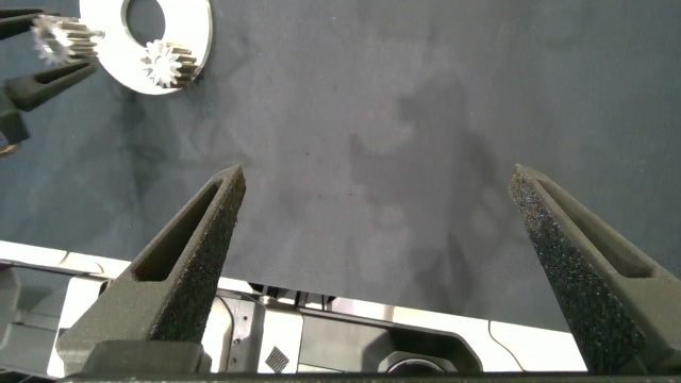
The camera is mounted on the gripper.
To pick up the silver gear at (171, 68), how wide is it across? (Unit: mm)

45 mm

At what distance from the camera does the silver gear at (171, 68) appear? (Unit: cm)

30.5 cm

